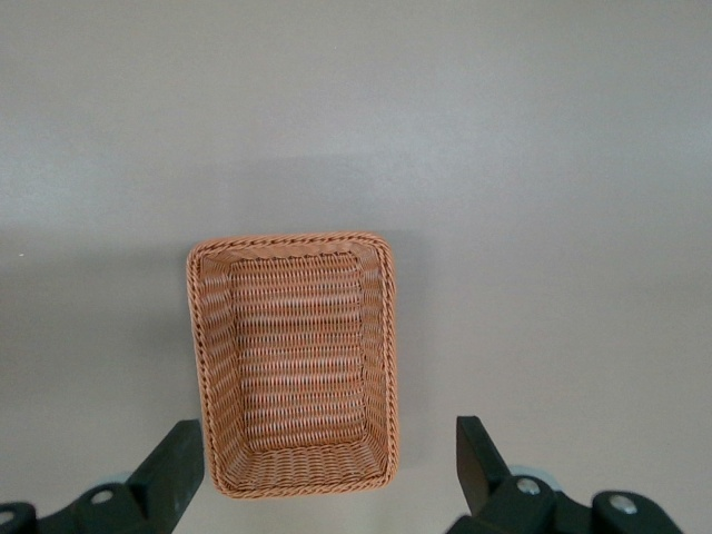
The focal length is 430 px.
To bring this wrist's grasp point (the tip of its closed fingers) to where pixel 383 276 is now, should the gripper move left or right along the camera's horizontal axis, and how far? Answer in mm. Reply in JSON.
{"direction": "right", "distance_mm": 40}

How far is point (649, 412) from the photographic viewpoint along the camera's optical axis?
0.62 metres

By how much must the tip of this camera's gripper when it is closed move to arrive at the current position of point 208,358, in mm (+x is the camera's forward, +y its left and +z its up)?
(362, 173, -51)

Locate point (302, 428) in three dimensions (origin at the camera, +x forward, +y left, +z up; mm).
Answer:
(600, 79, -224)

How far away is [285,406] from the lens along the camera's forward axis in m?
0.59

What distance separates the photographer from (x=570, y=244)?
22.62 inches

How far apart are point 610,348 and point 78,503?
2.157ft

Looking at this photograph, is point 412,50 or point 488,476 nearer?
point 488,476

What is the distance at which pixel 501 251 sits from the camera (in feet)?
1.88

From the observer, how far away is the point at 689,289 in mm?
593

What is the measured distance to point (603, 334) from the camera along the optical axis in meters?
0.60

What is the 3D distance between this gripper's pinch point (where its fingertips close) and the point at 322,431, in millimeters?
472

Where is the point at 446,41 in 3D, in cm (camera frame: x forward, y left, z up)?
(52.4, -10.8, 27.8)

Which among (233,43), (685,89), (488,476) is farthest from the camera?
(685,89)

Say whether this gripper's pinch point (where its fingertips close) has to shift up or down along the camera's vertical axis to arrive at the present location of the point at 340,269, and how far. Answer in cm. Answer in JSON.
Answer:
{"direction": "up", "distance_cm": 5.8}

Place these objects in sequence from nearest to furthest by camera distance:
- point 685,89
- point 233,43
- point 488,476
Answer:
1. point 488,476
2. point 233,43
3. point 685,89

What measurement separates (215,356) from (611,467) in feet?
1.95

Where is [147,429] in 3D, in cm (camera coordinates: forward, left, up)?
(58.7, 29.0, -22.2)

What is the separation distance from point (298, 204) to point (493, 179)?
25.3 centimetres

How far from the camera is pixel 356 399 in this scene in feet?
1.96

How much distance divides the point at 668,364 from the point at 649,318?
0.253 feet

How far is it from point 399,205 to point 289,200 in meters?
0.14

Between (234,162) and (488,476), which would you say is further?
(234,162)

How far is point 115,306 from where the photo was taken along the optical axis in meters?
0.56

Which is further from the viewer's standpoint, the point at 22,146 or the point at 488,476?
the point at 22,146

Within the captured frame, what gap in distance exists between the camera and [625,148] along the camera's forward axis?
55.6 centimetres

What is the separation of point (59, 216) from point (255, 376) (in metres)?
0.32
